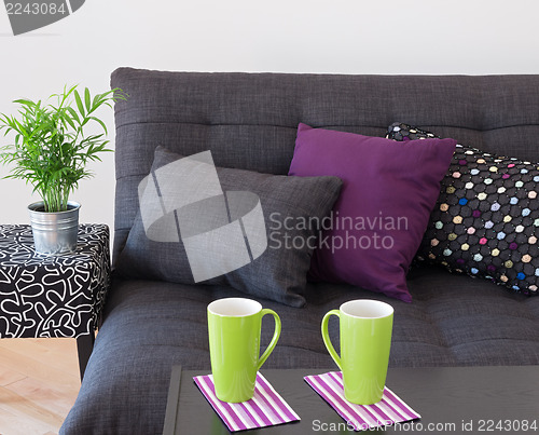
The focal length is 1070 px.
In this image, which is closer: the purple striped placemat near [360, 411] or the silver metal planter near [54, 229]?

the purple striped placemat

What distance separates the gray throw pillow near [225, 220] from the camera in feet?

~7.8 feet

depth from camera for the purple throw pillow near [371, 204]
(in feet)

~7.9 feet

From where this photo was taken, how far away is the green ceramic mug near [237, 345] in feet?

~5.6 feet

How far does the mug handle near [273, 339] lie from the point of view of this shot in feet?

~5.8 feet

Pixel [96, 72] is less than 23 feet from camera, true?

yes

